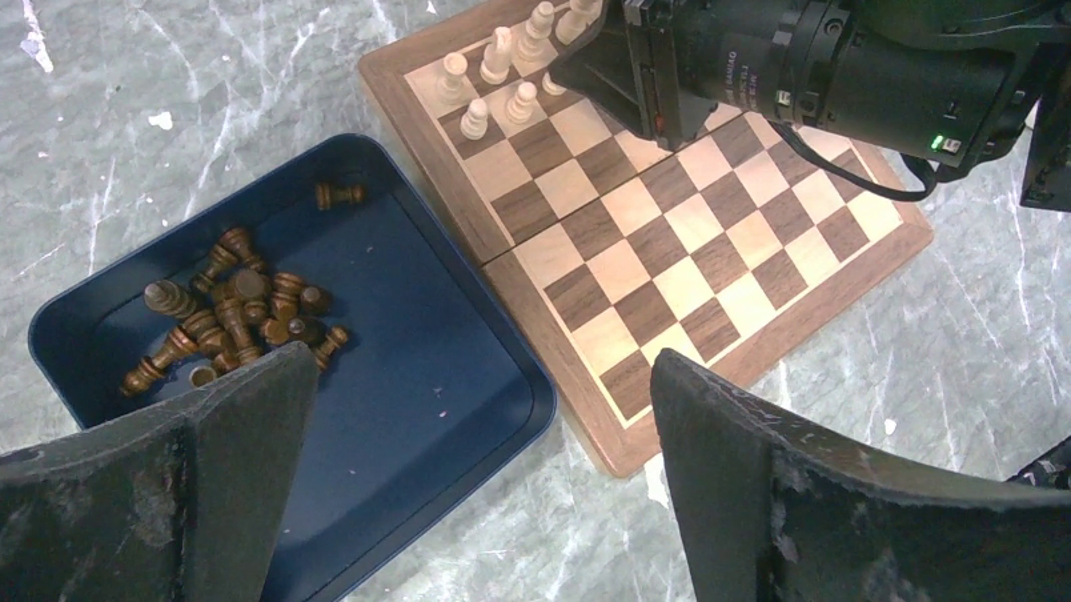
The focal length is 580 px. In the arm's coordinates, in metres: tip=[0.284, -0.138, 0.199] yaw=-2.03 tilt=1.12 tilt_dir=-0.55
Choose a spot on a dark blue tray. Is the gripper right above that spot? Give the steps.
Dark blue tray: at (433, 405)
Where the gripper would land: (428, 388)
Offset right in the picture ≈ 0.003 m
Offset up in the picture ≈ -0.010 m
Picture right, in the arm's axes = (cos(yaw), sin(yaw)) = (cos(-2.03), sin(-2.03)) = (-0.443, -0.896)
Picture up, in the arm's axes = (-sin(yaw), cos(yaw)) = (0.896, -0.443)
Move = offset right × picture right + offset up × picture up = 0.003 × (-0.443, -0.896) + (-0.010) × (0.896, -0.443) = (-0.010, 0.002) m
New position = tip + move = (0.284, -0.138) + (-0.010, 0.002) = (0.274, -0.136) m
Distance to move = √((-0.010)² + 0.002²) = 0.010 m
Lined up (within 0.02 m)? 0.010 < 0.02, so yes
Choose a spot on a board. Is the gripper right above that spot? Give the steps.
Board: at (700, 249)
Where the gripper would land: (428, 388)
Offset right in the picture ≈ 0.162 m
Offset up in the picture ≈ 0.088 m
Picture right, in the arm's axes = (cos(yaw), sin(yaw)) = (cos(-2.03), sin(-2.03)) = (-0.443, -0.896)
Picture up, in the arm's axes = (-sin(yaw), cos(yaw)) = (0.896, -0.443)
Move = offset right × picture right + offset up × picture up = 0.162 × (-0.443, -0.896) + 0.088 × (0.896, -0.443) = (0.007, -0.184) m
New position = tip + move = (0.284, -0.138) + (0.007, -0.184) = (0.291, -0.322) m
Distance to move = √(0.007² + (-0.184)²) = 0.184 m
Lined up (within 0.02 m)? 0.184 ≥ 0.02, so no
